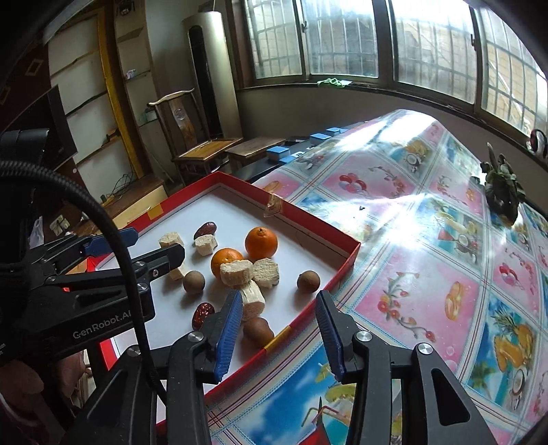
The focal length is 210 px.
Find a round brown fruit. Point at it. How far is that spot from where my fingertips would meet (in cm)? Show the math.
Where the fingertips would meet: pixel (277, 301), depth ≈ 12.9 cm
Round brown fruit: pixel (192, 281), depth ≈ 18.8 cm
Forward = object depth - fingertip depth = 18.8 - 12.9 = 5.9 cm
Right of the fingertips ≈ -8.0 cm
Down from the fingertips ≈ 0.0 cm
Straight-line distance = √(forward² + right² + down²) = √(5.9² + (-8.0)² + 0.0²) = 9.9 cm
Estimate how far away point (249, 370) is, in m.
0.14
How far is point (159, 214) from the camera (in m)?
0.29
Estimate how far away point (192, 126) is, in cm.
142.3
